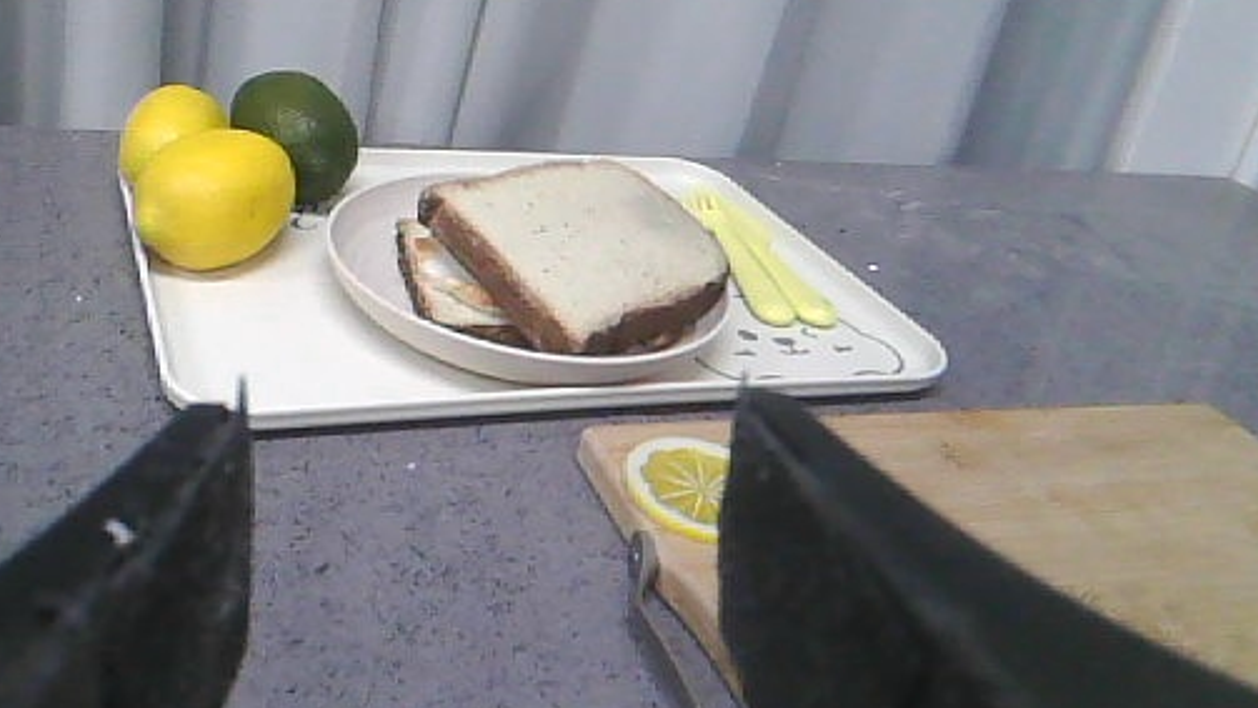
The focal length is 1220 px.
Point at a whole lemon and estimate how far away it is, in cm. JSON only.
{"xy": [216, 193], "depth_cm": 55.4}
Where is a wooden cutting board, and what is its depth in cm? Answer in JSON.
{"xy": [1139, 506], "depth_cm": 50.9}
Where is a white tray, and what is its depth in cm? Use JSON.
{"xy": [271, 323], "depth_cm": 54.6}
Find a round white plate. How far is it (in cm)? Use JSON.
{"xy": [361, 231], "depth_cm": 62.1}
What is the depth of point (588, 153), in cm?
87.1
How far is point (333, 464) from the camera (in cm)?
46.4
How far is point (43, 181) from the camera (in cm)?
64.4
